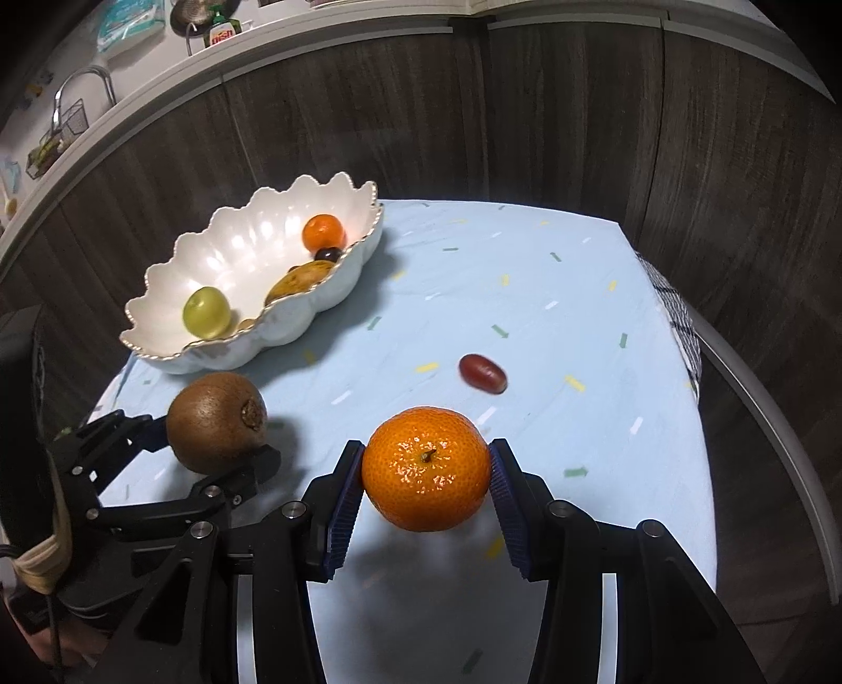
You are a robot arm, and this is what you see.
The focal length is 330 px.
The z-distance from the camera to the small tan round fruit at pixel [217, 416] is 0.130 m.
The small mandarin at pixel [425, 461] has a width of 0.043 m.
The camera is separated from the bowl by 0.348 m.
